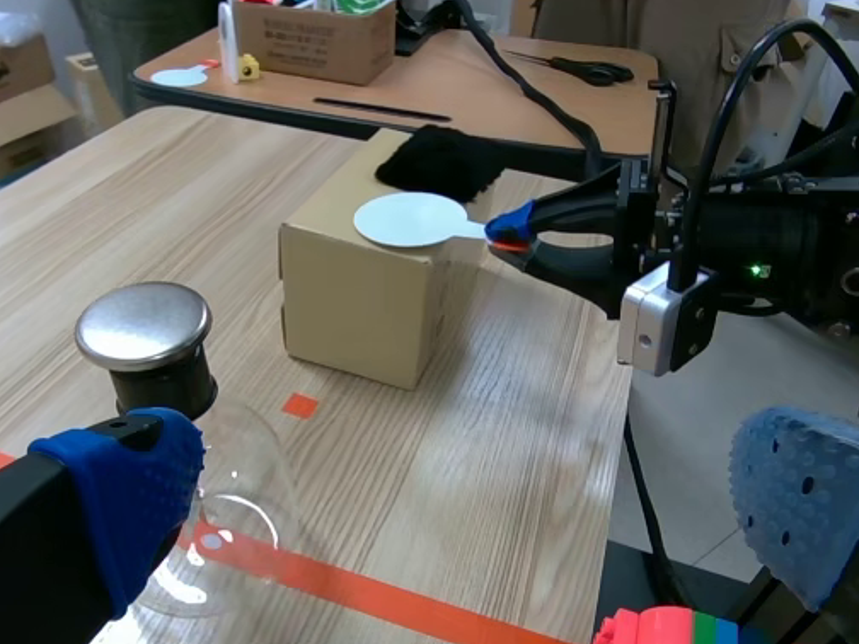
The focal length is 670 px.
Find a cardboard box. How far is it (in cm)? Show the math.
Pixel: (346, 48)
Endpoints: (239, 42), (394, 44)
Size in the image = √((394 - 239)² + (44 - 42)²) = 155 px
Physical size ≈ 20.8 cm
Depth = focal length × physical size / size in the image = 670 × 20.8 / 155 = 89.9 cm
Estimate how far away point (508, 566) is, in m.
0.365
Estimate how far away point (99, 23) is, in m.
1.158
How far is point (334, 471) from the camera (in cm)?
40.6
